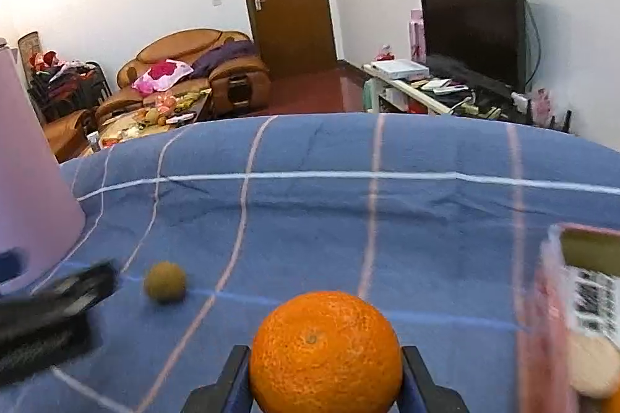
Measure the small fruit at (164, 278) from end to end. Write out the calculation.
Physical span: about 2.7 cm
Endpoints: (162, 261), (168, 305)
Span in pixels = sqrt((168 - 162)^2 + (305 - 261)^2) = 44 px
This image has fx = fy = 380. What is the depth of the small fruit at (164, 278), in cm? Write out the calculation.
Distance from the camera = focal length * physical span / span in pixels = 380 * 2.7 / 44 = 23.3 cm
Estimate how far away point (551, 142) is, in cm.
20.5
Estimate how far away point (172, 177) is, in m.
0.286
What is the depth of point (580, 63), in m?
0.967
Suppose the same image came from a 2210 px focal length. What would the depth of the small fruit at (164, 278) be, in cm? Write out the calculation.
Distance from the camera = focal length * physical span / span in pixels = 2210 * 2.7 / 44 = 135.6 cm
